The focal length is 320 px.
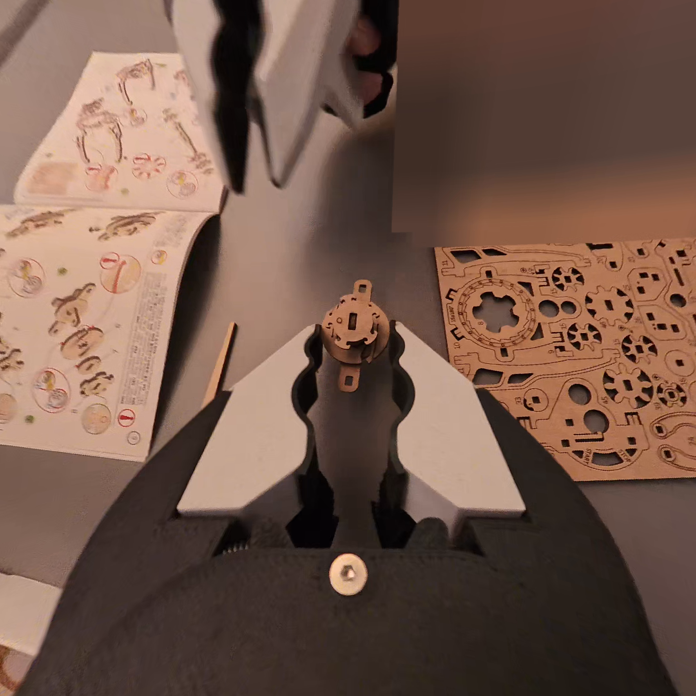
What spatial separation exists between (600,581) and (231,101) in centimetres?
15.4

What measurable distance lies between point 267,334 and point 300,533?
0.099 m

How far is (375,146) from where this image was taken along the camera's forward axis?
214 mm

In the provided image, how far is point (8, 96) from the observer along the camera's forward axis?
0.261 meters

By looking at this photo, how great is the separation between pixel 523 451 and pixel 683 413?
131 mm

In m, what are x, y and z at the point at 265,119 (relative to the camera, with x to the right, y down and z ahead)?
(-0.025, -0.069, 0.097)

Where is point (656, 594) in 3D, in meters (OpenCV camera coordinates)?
(0.124, 0.099, 0.120)

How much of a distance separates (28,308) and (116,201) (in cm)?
8.5

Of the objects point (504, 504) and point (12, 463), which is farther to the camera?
point (12, 463)

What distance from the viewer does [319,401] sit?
15.9cm

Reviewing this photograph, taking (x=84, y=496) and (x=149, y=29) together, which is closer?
(x=84, y=496)

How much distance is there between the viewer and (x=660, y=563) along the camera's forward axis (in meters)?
0.123

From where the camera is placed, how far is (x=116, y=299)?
17.1 cm

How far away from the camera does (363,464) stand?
0.482 feet

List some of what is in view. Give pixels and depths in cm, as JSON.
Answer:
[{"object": "stick", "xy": [220, 363], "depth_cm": 16.6}]

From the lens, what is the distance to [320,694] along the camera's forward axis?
38 millimetres

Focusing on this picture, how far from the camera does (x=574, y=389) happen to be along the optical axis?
0.491 feet
